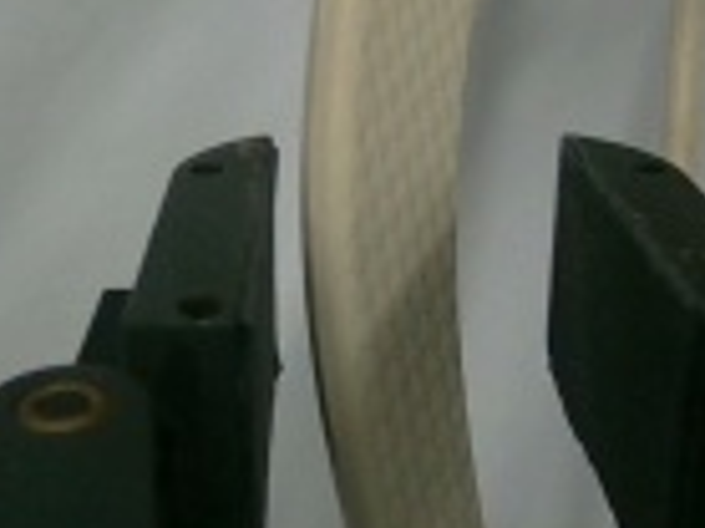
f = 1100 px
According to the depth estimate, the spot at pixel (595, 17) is 7.6 inches from the camera.
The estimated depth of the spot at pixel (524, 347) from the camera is 6.8 inches.
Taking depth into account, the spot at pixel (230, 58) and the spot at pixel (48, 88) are 1.1 inches apart.
